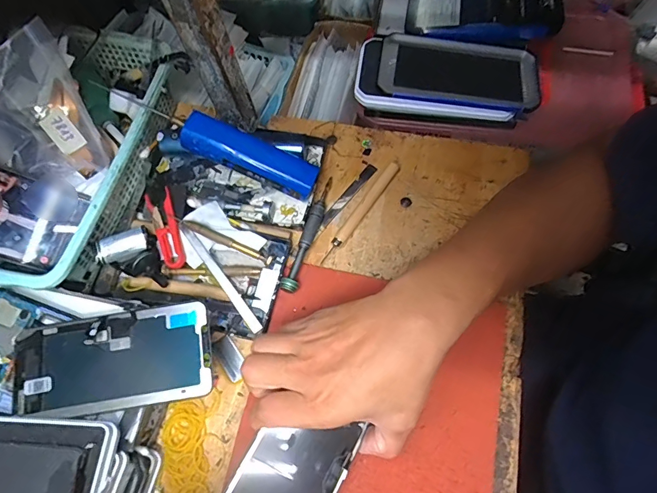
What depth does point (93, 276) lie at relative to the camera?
39.7 cm

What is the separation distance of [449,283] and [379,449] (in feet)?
0.436

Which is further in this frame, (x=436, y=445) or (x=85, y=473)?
(x=436, y=445)

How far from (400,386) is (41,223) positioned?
0.334 m

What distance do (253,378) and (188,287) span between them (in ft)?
0.426

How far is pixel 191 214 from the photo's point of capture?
0.410 meters

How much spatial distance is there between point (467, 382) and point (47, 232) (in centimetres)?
38.8

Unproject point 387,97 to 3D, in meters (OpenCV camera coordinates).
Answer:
(0.064, -0.162, 0.446)

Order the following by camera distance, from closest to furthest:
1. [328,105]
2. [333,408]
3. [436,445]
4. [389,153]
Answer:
[333,408], [436,445], [389,153], [328,105]

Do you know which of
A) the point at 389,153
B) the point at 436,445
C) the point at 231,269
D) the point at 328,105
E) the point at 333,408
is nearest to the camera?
the point at 333,408

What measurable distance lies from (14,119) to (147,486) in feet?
1.082

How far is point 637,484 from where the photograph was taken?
1.006ft

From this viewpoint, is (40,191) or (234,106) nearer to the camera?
(40,191)

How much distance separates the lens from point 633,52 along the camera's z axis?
0.480m

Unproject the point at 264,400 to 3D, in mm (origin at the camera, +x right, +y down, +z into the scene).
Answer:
(-45, 108, 299)

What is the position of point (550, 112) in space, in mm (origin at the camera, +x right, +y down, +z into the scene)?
(251, -152, 464)

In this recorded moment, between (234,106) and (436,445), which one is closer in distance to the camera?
(436,445)

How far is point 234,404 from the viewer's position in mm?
368

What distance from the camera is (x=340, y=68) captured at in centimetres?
59.5

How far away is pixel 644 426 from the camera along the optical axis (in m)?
0.306

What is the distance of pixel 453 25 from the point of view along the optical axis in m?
0.487

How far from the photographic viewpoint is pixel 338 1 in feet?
2.078

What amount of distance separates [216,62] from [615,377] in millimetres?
420
